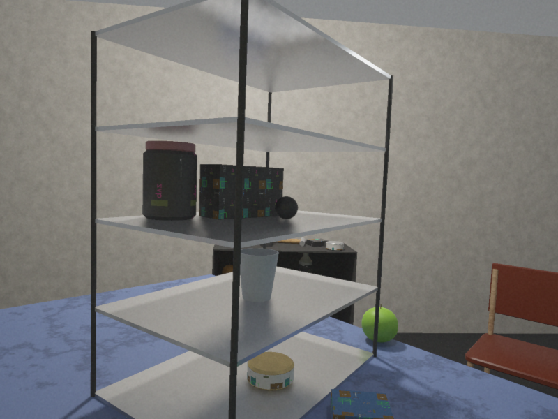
Depth estimate for the can near (270,371), please. Give it in centimetres. Leave out the unit.
68.6
How far is the cup near (257,273) from me, looking through this camera in centimetres? Leave out the unit.
70.0
Which is the closer of the two, the ball near (286,207) or pixel (124,313)?
pixel (124,313)
